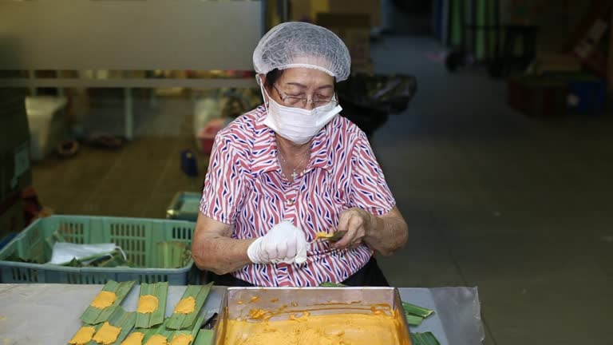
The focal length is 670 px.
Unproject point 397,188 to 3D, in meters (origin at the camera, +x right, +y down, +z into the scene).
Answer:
(0.73, 0.12, 5.38)

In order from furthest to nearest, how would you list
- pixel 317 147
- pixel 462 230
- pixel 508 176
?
1. pixel 508 176
2. pixel 462 230
3. pixel 317 147

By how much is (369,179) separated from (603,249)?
103 inches

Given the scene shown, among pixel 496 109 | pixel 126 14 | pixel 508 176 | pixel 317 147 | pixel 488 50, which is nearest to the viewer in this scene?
pixel 317 147

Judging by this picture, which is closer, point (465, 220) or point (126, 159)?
point (465, 220)

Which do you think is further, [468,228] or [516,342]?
[468,228]

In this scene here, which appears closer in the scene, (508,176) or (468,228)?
(468,228)

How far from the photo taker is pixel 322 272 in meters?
2.18

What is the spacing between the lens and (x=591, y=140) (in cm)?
676

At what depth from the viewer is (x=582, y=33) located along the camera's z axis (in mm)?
9188

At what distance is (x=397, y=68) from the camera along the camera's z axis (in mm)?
10844

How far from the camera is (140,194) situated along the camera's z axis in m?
4.98

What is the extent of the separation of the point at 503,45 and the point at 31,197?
887 cm

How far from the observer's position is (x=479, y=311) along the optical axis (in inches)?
70.5

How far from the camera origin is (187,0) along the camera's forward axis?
9.41ft

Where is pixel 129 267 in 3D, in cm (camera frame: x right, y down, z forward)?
(-64, 34, 244)

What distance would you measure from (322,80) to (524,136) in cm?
530

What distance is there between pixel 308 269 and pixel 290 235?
41 cm

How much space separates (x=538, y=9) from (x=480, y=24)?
5.23 feet

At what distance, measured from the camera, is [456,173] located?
5.78 m

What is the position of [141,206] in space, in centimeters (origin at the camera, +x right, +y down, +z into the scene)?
(-117, 24, 475)

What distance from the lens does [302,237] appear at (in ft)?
5.93

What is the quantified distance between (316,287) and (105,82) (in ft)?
6.08
